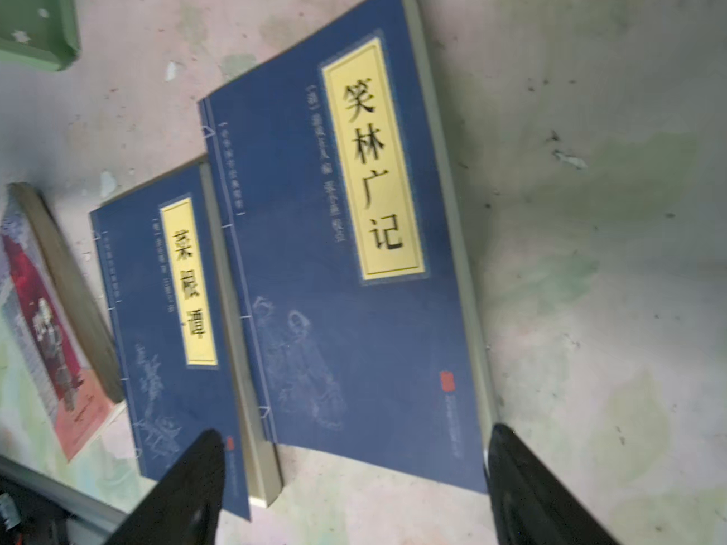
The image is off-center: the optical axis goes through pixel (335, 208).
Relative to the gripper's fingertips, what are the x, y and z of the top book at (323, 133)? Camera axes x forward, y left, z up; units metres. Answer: (0.083, 0.011, 0.093)
